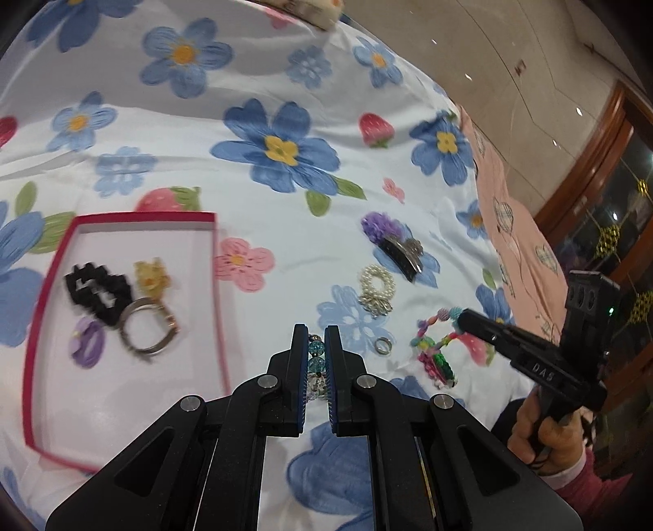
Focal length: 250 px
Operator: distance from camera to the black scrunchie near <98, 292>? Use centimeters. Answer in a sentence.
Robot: It's about 19.3 centimeters away.
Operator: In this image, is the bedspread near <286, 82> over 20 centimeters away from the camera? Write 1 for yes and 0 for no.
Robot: 1
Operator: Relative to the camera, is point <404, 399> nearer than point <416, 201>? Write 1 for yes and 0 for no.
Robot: 1
